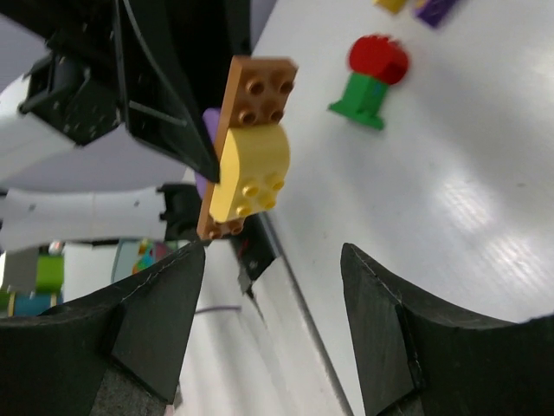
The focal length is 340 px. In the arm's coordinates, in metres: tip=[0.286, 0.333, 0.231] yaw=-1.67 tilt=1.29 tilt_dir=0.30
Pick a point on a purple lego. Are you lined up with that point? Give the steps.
Purple lego: at (431, 15)
Going straight down, the gripper lands at: (492, 262)
Gap right in the image ≈ -0.014 m
Gap up in the image ≈ 0.227 m
Image right, in the arm's axes = (cos(yaw), sin(yaw)) = (cos(-1.67), sin(-1.67)) = (-0.099, -0.995)
Image up, in the arm's axes = (-sin(yaw), cos(yaw)) = (0.995, -0.099)
Move = gap right × image right + gap up × image up = -0.014 × (-0.099, -0.995) + 0.227 × (0.995, -0.099) = (0.227, -0.009) m
Goal = tip + move = (0.286, 0.333) + (0.227, -0.009) = (0.513, 0.324) m
Length of the move = √(0.227² + (-0.009)²) = 0.227 m
Lined up (within 0.02 m)? 0.227 ≥ 0.02, so no
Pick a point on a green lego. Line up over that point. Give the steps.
Green lego: at (364, 93)
Going straight down, the gripper lands at: (492, 262)
Gap right in the image ≈ -0.088 m
Gap up in the image ≈ 0.178 m
Image right, in the arm's axes = (cos(yaw), sin(yaw)) = (cos(-1.67), sin(-1.67)) = (-0.099, -0.995)
Image up, in the arm's axes = (-sin(yaw), cos(yaw)) = (0.995, -0.099)
Move = gap right × image right + gap up × image up = -0.088 × (-0.099, -0.995) + 0.178 × (0.995, -0.099) = (0.186, 0.070) m
Goal = tip + move = (0.286, 0.333) + (0.186, 0.070) = (0.472, 0.403) m
Length of the move = √(0.186² + 0.070²) = 0.199 m
Already lined up (within 0.02 m)? 0.199 ≥ 0.02, so no
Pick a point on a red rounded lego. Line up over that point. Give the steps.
Red rounded lego: at (377, 56)
Going straight down, the gripper lands at: (492, 262)
Gap right in the image ≈ -0.066 m
Gap up in the image ≈ 0.207 m
Image right, in the arm's axes = (cos(yaw), sin(yaw)) = (cos(-1.67), sin(-1.67)) = (-0.099, -0.995)
Image up, in the arm's axes = (-sin(yaw), cos(yaw)) = (0.995, -0.099)
Move = gap right × image right + gap up × image up = -0.066 × (-0.099, -0.995) + 0.207 × (0.995, -0.099) = (0.212, 0.045) m
Goal = tip + move = (0.286, 0.333) + (0.212, 0.045) = (0.498, 0.378) m
Length of the move = √(0.212² + 0.045²) = 0.217 m
Already lined up (within 0.02 m)? 0.217 ≥ 0.02, so no
